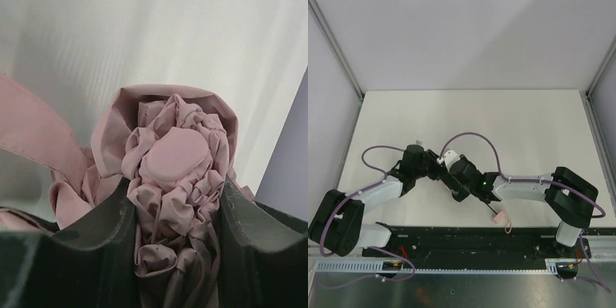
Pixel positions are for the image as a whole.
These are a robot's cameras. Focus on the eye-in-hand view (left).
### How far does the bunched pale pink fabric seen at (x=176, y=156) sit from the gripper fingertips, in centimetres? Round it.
4 cm

